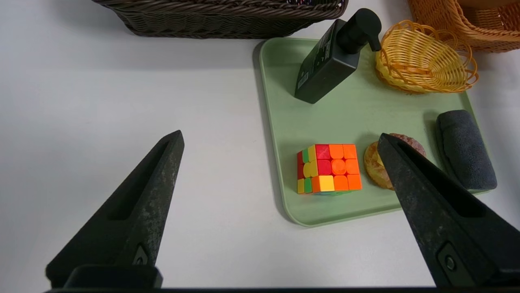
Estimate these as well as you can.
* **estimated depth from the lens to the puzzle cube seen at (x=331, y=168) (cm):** 29.9
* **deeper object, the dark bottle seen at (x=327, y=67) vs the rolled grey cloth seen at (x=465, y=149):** rolled grey cloth
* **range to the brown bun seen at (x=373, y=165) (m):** 0.354
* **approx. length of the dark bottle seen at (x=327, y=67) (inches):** 5.3
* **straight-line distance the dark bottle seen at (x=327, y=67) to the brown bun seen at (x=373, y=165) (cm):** 15.0
